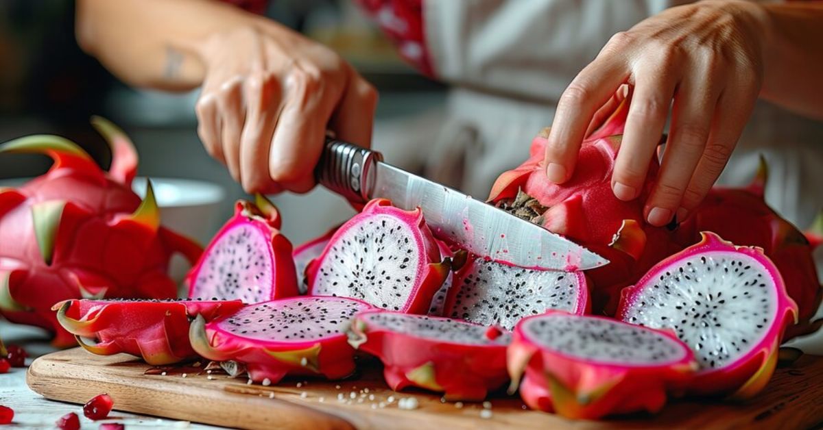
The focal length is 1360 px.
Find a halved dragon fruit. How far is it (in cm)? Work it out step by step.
Pixel: (139, 324)
Opposite edges: (62, 324), (241, 307)
Apparent size = sqrt((241 - 62)**2 + (324 - 307)**2) = 180 px
Real size ~ 9.8 cm
Distance from the camera = focal length * real size / apparent size = 1360 * 9.8 / 180 = 74.0 cm
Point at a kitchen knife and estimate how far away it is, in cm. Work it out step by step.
Pixel: (450, 212)
Opposite edges: (321, 158), (598, 266)
Apparent size = sqrt((598 - 321)**2 + (266 - 158)**2) = 297 px
Real size ~ 17.4 cm
Distance from the camera = focal length * real size / apparent size = 1360 * 17.4 / 297 = 79.7 cm
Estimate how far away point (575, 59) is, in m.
1.123
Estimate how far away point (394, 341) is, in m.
0.683
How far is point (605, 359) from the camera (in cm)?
64.4
